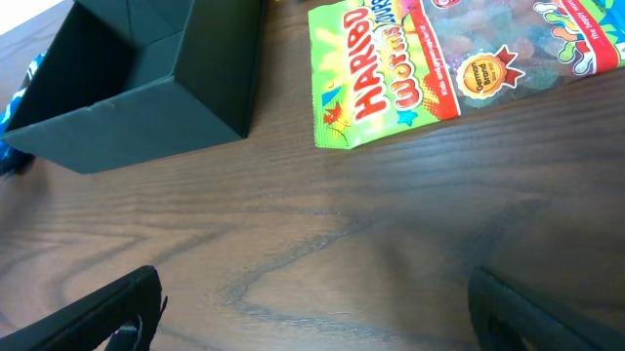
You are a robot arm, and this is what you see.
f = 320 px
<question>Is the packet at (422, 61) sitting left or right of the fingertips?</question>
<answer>right</answer>
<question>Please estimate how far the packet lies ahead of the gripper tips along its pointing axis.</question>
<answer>about 0.140 m</answer>
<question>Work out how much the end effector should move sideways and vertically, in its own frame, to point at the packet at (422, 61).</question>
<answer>0.071 m right, then 0.053 m up</answer>
